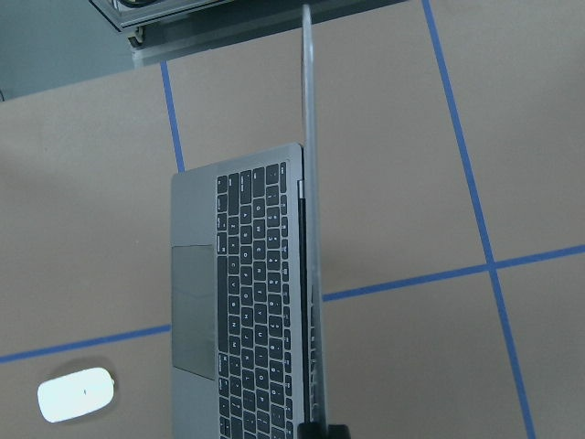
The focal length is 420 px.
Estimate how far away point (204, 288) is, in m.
0.30
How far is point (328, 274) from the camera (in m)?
0.59
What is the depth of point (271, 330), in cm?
24.1
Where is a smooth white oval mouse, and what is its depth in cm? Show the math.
Location: (68, 397)
Edge pixels: (40, 405), (113, 383)
Size in the image = sqrt((113 - 40)**2 + (405 - 383)**2) = 76 px
True size ~ 11.1 cm
Distance from the camera = focal length * true size / size in the image = 420 * 11.1 / 76 = 61.3 cm
